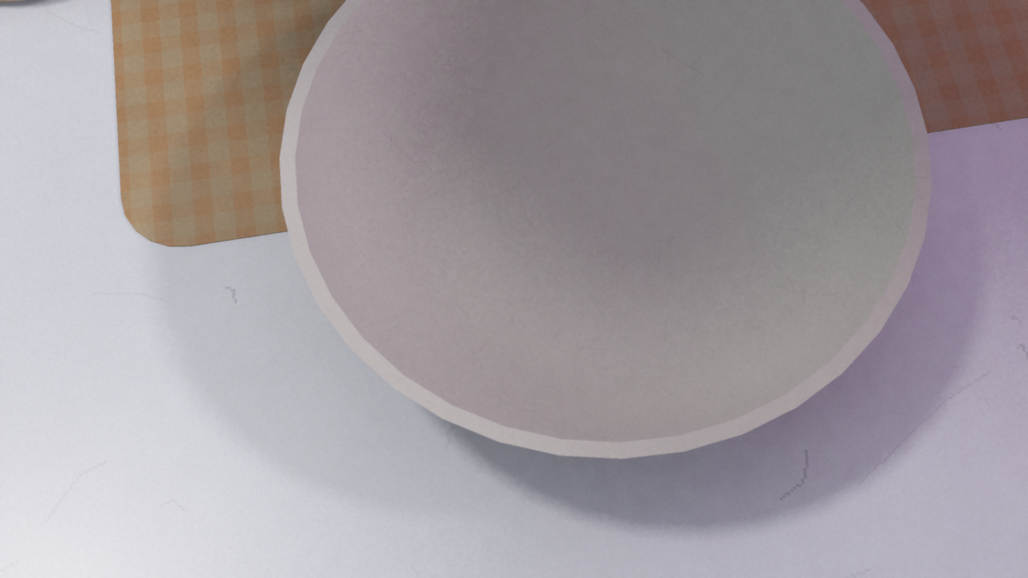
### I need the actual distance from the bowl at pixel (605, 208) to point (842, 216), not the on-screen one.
roughly 4.9 centimetres

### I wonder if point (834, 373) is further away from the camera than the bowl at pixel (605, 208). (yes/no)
no

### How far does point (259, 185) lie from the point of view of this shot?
roughly 30.1 centimetres

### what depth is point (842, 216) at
roughly 27.7 centimetres

